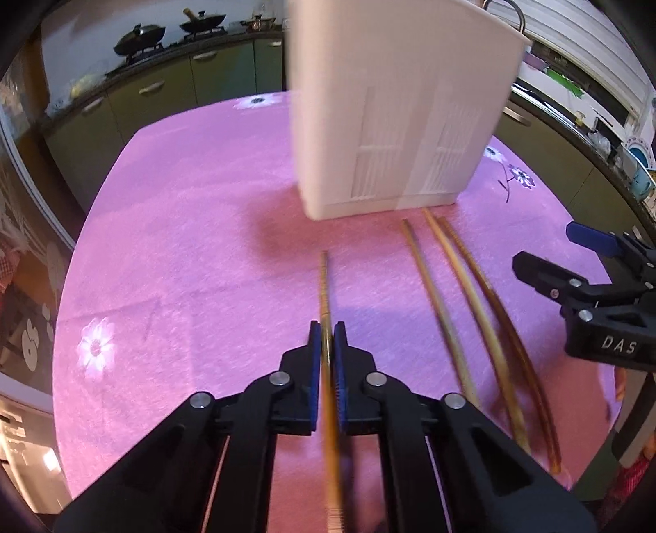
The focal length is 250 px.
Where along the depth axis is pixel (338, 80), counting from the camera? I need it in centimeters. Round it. Approximately 9 centimeters.
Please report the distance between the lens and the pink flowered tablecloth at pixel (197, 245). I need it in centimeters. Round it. Approximately 16 centimeters.
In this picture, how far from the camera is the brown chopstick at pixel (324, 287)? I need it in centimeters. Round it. Approximately 14 centimeters.
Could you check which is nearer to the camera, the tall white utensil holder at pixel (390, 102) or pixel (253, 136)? The tall white utensil holder at pixel (390, 102).
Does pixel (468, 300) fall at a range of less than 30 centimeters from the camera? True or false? True.
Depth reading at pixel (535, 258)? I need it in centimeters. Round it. Approximately 11 centimeters.
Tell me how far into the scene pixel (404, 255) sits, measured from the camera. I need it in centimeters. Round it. Approximately 16 centimeters.
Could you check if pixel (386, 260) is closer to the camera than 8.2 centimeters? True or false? False.
